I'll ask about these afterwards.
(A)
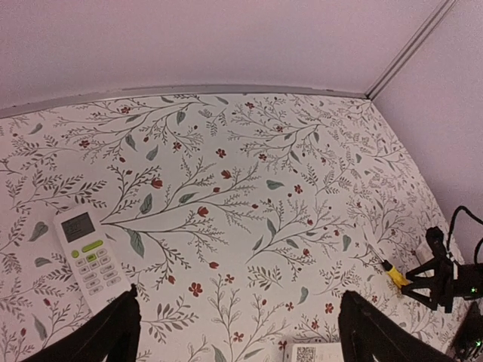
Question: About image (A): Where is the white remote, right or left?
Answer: left

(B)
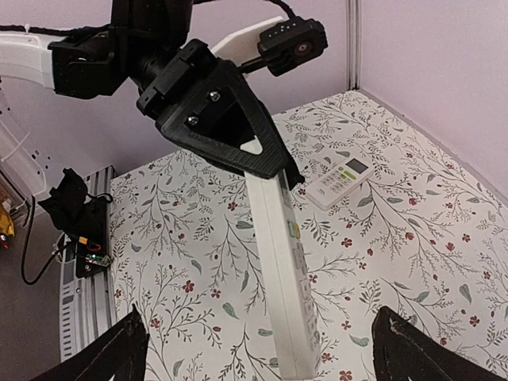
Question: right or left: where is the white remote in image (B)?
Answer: right

